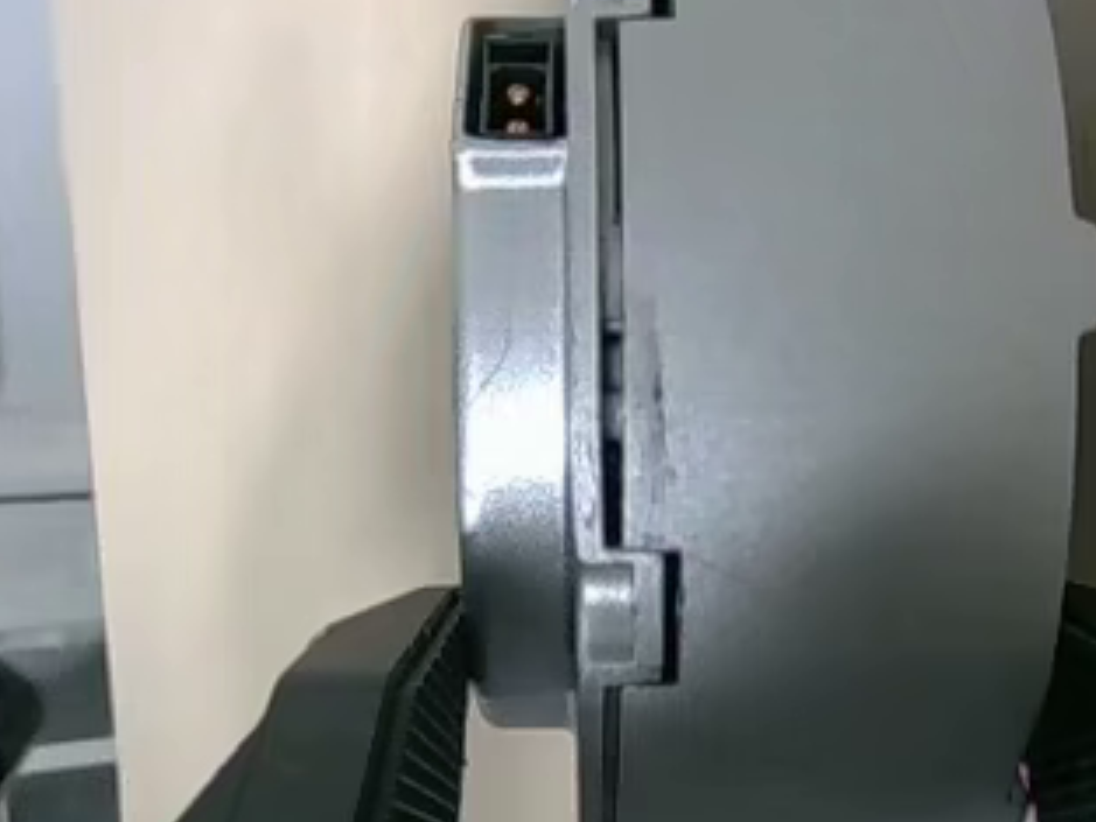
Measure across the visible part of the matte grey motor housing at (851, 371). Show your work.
Actual size ≈ 3.7 cm
Endpoints: (461, 379), (1074, 367)
Apparent size = √((1074 - 461)² + (379 - 367)²) = 613 px
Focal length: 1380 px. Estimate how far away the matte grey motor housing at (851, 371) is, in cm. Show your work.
Distance = focal length · actual size / apparent size = 1380 · 3.7 / 613 = 8.3 cm
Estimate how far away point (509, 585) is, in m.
0.090
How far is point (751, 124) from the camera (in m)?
0.081
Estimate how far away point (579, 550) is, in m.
0.081
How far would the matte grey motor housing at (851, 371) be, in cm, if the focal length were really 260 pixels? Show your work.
Distance = focal length · actual size / apparent size = 260 · 3.7 / 613 = 1.6 cm
